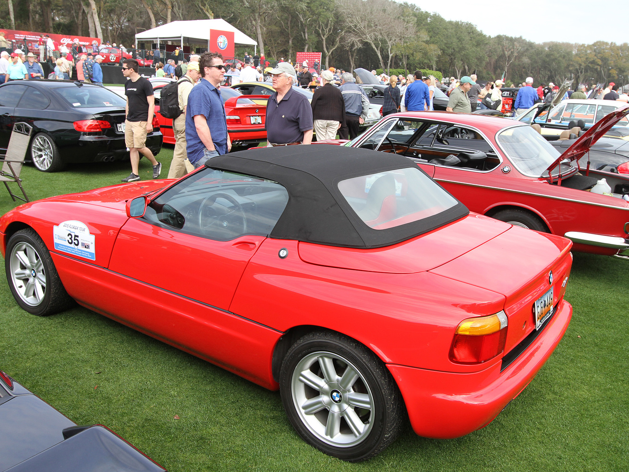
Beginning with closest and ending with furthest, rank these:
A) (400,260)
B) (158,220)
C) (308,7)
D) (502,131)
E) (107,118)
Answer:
(400,260) → (158,220) → (502,131) → (107,118) → (308,7)

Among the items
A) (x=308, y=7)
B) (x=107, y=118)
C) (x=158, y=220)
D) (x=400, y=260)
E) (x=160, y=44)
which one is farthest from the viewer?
(x=308, y=7)

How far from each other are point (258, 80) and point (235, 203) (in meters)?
16.9

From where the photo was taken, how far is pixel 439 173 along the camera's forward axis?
18.5ft

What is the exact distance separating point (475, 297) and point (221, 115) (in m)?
4.42

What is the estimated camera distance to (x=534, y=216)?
5.17 metres

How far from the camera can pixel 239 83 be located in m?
13.5

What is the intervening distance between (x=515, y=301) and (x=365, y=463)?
112 cm

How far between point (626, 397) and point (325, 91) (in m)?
6.53

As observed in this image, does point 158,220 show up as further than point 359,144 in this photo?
No

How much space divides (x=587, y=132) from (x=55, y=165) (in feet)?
26.4

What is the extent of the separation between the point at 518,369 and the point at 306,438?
1.14 meters

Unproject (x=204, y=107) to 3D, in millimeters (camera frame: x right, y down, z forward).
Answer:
(-1253, -1462, 5570)

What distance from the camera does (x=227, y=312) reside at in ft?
8.92

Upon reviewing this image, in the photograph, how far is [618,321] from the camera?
4.27 metres

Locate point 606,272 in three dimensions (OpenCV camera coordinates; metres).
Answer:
(3.35, 0.42, 5.52)

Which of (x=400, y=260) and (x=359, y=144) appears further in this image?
(x=359, y=144)

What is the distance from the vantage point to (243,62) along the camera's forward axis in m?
31.6

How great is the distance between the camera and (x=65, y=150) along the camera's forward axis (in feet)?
26.9

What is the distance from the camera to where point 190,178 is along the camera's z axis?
10.6 feet

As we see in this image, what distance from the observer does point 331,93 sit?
27.3 ft

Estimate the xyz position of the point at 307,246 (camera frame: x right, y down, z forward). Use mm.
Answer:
(-38, 56, 2530)

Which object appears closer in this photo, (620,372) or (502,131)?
(620,372)
